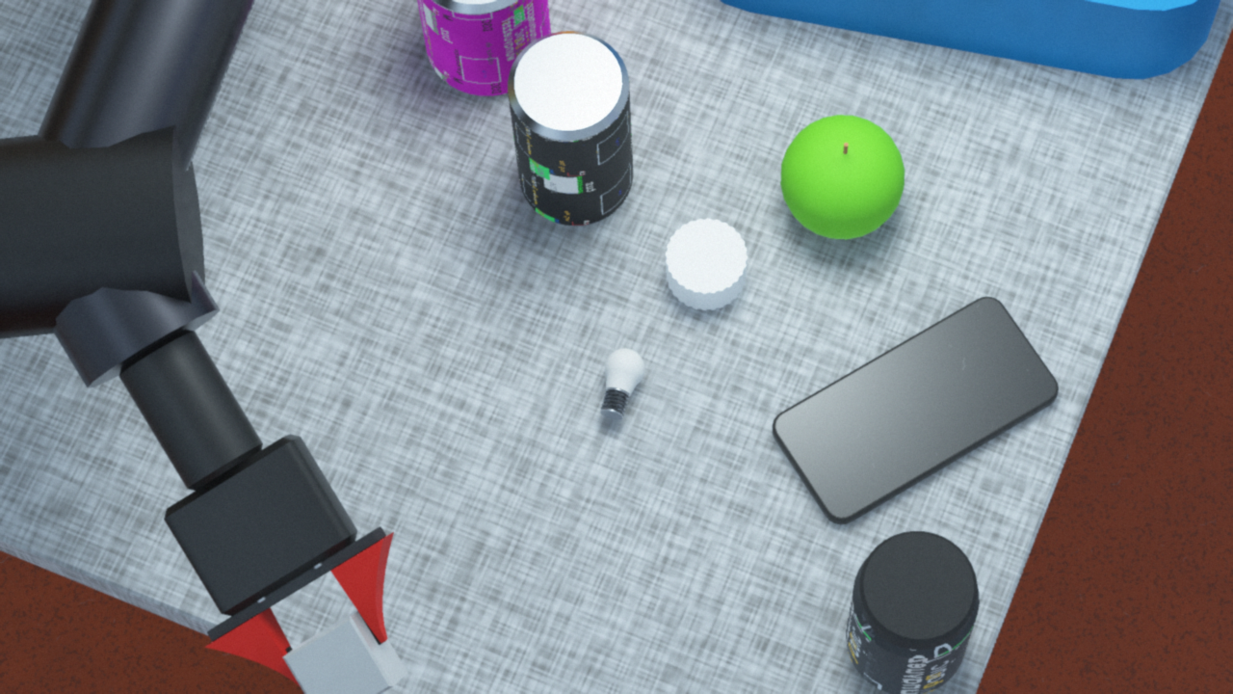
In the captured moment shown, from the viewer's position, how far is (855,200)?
161.7cm

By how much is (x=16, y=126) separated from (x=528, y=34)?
310 millimetres

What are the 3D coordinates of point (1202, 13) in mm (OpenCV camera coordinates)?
(331, -189, 1648)

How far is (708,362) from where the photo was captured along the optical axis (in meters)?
1.643

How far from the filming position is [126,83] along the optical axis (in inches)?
57.07

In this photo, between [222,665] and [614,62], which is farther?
[222,665]

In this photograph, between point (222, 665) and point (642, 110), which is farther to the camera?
point (222, 665)

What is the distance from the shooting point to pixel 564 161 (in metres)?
1.591

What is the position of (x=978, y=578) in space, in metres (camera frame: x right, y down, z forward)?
(0.198, 0.127, 1.593)

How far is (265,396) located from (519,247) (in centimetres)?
16.9

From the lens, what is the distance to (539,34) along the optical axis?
1672 mm

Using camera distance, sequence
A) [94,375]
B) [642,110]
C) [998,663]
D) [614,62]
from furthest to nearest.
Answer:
[998,663] > [642,110] > [614,62] > [94,375]

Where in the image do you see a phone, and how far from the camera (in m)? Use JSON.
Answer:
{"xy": [914, 410], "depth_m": 1.621}

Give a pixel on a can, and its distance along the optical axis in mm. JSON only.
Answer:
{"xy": [571, 127], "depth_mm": 1564}

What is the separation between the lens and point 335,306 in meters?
1.662

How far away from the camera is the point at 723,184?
1684 mm

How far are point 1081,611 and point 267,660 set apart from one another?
1.226 m

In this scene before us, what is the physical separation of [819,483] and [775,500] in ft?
0.086

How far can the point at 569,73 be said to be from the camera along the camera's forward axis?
1.576 meters
